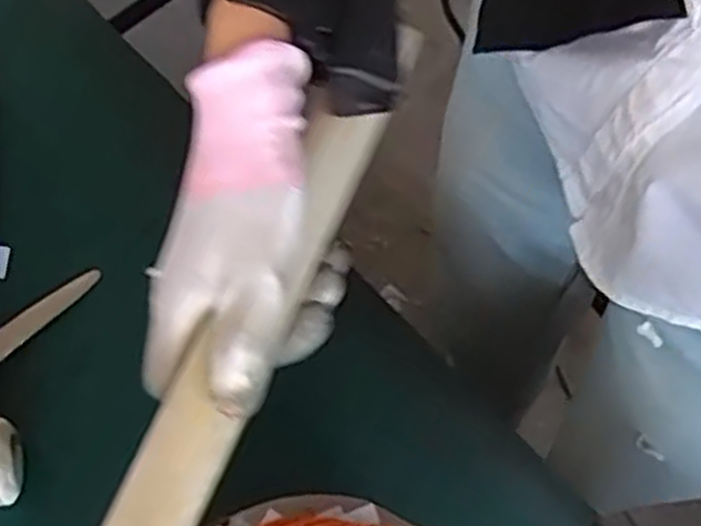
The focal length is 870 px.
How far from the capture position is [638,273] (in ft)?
1.35

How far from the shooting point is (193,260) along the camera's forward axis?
346 mm

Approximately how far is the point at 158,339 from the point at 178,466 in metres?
0.06

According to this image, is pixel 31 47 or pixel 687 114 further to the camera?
pixel 31 47

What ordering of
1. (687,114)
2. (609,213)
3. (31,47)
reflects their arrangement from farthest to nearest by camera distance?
(31,47)
(609,213)
(687,114)

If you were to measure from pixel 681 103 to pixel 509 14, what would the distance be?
109 mm

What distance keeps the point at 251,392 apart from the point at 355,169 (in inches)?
4.82

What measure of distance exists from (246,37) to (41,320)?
23.7 centimetres

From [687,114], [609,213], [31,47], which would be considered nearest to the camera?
[687,114]

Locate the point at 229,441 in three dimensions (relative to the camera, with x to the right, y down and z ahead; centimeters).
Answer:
(-4.7, 6.9, 33.1)

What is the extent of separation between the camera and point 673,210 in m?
0.39

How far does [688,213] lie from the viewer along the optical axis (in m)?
0.39

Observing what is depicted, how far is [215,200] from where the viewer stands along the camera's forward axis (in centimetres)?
34.7

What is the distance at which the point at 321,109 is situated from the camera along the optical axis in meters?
0.39

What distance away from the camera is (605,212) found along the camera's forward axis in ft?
1.40

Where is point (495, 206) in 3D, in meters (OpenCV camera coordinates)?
(0.095, -0.037, 0.615)

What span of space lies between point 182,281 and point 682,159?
209 millimetres

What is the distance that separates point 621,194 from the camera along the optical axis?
1.344 feet

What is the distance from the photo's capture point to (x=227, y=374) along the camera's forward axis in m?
0.32

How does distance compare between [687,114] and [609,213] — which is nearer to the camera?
[687,114]

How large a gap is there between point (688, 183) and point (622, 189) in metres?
0.03

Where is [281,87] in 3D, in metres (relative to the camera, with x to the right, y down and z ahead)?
(-0.029, -0.070, 0.352)
